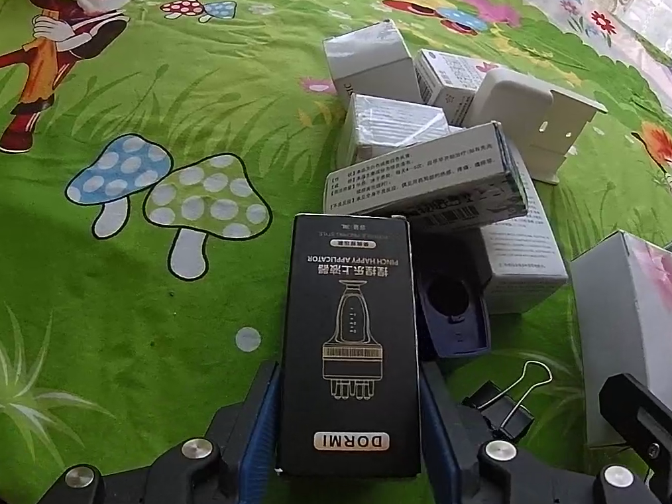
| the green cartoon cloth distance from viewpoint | 17 centimeters |
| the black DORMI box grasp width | 4 centimeters |
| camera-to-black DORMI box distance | 11 centimeters |
